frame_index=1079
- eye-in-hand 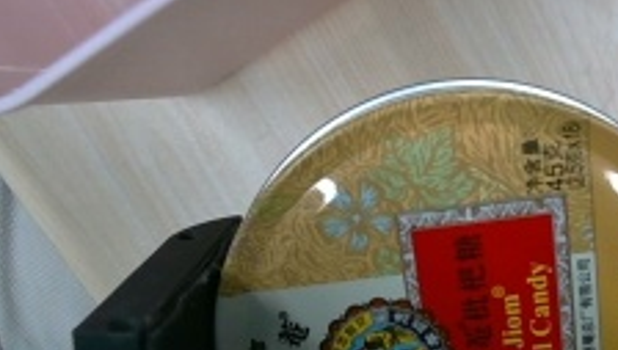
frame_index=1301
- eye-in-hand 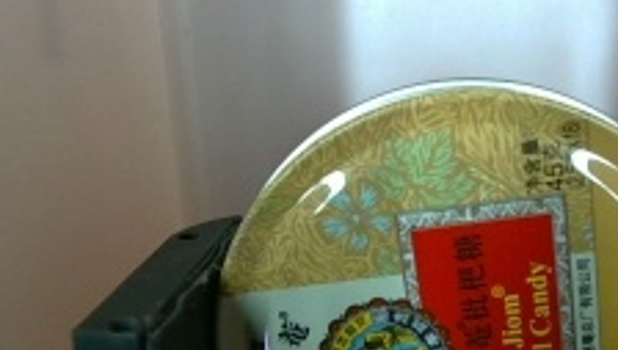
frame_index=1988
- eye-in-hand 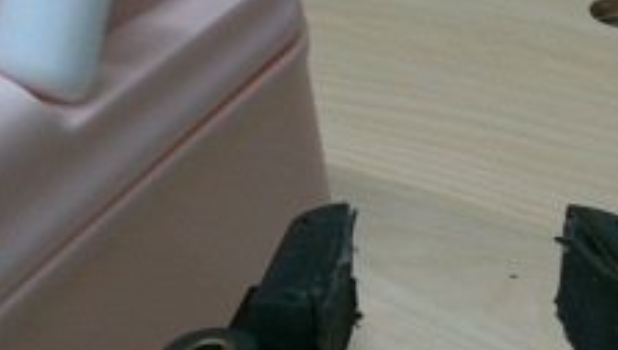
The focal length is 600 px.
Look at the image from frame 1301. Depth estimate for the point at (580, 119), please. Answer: ~62 millimetres
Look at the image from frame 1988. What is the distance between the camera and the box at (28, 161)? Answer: ~114 millimetres
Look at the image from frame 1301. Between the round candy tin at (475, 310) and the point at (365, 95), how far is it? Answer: ~71 millimetres
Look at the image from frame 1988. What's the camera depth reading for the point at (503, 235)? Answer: ~265 millimetres
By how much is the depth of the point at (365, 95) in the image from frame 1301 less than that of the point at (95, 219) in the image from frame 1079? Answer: 139 millimetres
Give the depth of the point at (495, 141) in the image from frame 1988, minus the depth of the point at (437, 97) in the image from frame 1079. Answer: 252 millimetres
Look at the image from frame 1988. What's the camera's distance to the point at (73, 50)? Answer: ~118 millimetres
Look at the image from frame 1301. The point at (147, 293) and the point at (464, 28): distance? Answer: ~83 millimetres
